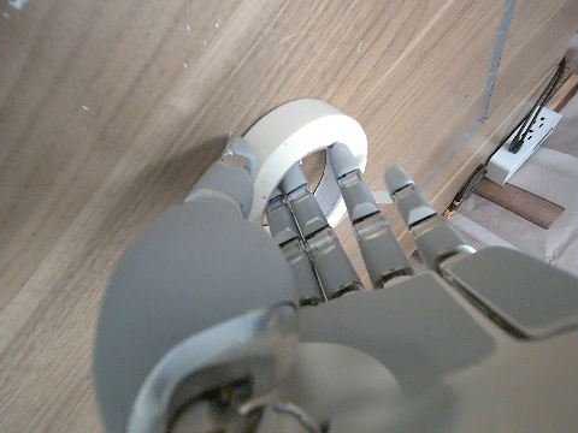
Input: Tell me the distance from the viewpoint to the spot at (571, 153).
Output: 52.1 cm.
Input: Tell me the distance from the camera to the spot at (438, 124).
Output: The camera is 25.9 cm from the spot at (438, 124).
Input: Compute the depth of the spot at (189, 135) in camera coordinates.
Output: I'd say 12.8 cm.
Input: Now find how far the spot at (177, 150) is from the spot at (571, 153).
Output: Estimated: 74.1 cm.
